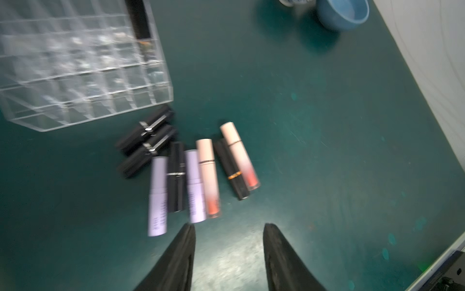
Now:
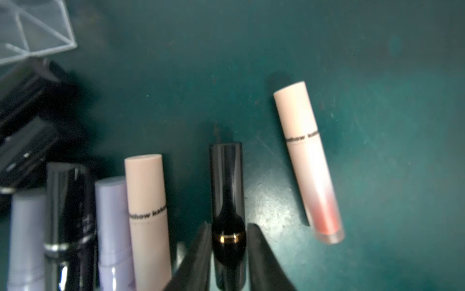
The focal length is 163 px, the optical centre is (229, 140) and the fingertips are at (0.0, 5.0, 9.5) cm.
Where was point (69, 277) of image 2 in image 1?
[179, 188]
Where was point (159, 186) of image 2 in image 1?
[211, 150]
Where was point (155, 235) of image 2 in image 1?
[212, 170]
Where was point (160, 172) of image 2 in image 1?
[211, 145]
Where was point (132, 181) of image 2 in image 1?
[202, 147]
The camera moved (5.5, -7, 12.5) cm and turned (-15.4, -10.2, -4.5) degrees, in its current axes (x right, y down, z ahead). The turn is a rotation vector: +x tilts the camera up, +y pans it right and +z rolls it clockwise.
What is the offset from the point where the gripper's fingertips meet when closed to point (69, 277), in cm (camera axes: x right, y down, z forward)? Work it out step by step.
Same point in image 1: (179, 188)
Lens distortion: small
Without the rotation = (179, 188) rotated by (15.4, 10.2, 4.5) degrees = (209, 139)
Shift in x = 209 - 69 = 140 px
Pixels from centre = 209 - 229 = -20 px
Depth = (focal length · move right - pixels from centre · move ahead) / shift = (163 · 5.5 - (-20) · 12.5) / 140 = (896.5 - (-250)) / 140 = 1146.5 / 140 = 8.2 cm
Right of the camera ≈ -8.1 cm
Down from the camera ≈ 6.5 cm
Offset = (right, down, depth) - fingertips = (-8.1, 6.5, 8.2) - (0.0, 5.0, 9.5) = (-8.1, 1.5, -1.3) cm
Would closing now pinch that exact spot? no
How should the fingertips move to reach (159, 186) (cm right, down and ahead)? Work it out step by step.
Same point in image 1: (211, 150)
Lens distortion: small
Without the rotation = (211, 150) rotated by (15.4, 10.2, 4.5) degrees = (241, 105)
Shift in x = 241 - 159 = 82 px
Pixels from centre = 241 - 229 = 12 px
Depth = (focal length · move right - pixels from centre · move ahead) / shift = (163 · 5.5 - 12 · 12.5) / 82 = (896.5 - 150) / 82 = 746.5 / 82 = 9.1 cm
Right of the camera ≈ -3.9 cm
Down from the camera ≈ 2.4 cm
Offset = (right, down, depth) - fingertips = (-3.9, 2.4, 9.1) - (0.0, 5.0, 9.5) = (-3.9, -2.6, -0.4) cm
Would closing now pinch that exact spot? no
